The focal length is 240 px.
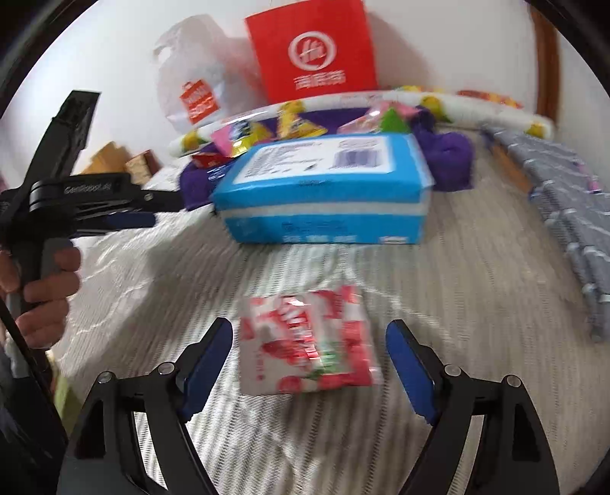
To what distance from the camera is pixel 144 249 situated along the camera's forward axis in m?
0.233

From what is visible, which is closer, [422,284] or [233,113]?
[422,284]

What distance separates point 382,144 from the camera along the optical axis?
15.5 centimetres

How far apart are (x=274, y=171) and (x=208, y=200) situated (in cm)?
14.4

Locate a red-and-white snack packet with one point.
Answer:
(305, 343)

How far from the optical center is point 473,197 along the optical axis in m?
0.187

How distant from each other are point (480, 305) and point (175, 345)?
21.0 centimetres

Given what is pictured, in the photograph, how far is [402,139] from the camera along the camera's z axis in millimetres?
160

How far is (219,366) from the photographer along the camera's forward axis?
9.1 centimetres

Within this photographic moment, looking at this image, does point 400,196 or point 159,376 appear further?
point 400,196

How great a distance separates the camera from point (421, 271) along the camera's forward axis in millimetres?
146

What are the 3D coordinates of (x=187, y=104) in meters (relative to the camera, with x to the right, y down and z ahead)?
(-0.280, -0.353, 0.395)

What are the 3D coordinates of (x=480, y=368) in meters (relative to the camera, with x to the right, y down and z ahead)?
(0.095, 0.061, 0.094)

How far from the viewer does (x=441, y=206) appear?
0.608ft

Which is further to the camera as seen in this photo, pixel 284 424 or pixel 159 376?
pixel 284 424

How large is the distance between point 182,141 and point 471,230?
0.562 meters

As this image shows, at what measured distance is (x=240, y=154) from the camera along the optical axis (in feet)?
0.790

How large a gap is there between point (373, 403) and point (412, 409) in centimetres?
2.1
